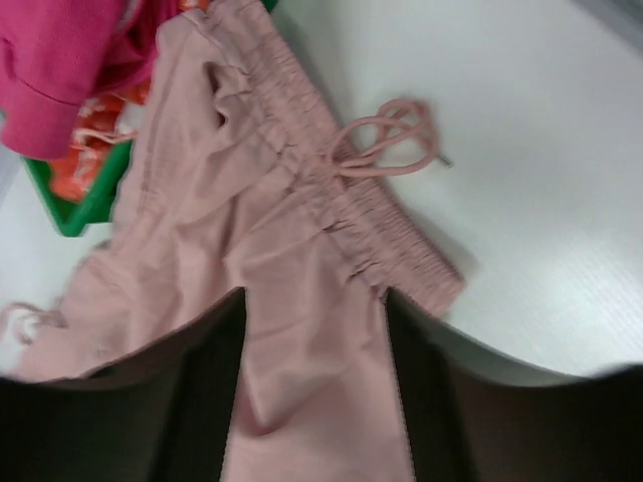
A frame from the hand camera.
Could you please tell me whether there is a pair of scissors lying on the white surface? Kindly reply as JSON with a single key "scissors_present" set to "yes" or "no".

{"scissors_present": "no"}

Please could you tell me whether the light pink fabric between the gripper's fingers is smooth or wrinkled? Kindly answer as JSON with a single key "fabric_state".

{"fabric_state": "wrinkled"}

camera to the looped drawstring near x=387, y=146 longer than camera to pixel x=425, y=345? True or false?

true

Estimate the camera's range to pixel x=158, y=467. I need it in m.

0.070 meters

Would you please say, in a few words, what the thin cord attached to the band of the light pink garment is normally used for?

Tightening the waistband

